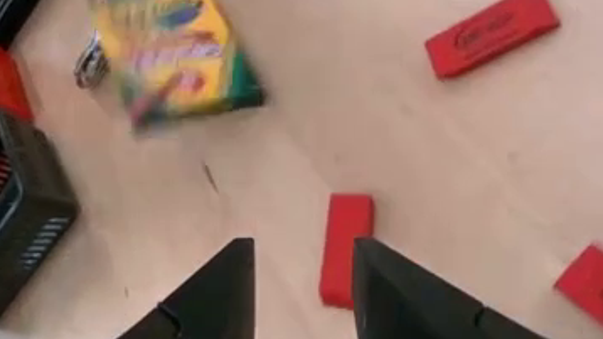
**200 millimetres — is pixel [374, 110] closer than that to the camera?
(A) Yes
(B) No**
(B) No

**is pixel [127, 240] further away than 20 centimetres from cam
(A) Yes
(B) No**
(A) Yes

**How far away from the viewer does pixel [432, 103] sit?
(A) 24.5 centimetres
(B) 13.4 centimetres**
(A) 24.5 centimetres

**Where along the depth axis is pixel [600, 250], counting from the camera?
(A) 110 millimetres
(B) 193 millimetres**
(B) 193 millimetres

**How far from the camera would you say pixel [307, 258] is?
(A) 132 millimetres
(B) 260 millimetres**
(B) 260 millimetres

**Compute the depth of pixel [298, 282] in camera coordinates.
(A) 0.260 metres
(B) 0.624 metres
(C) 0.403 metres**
(A) 0.260 metres

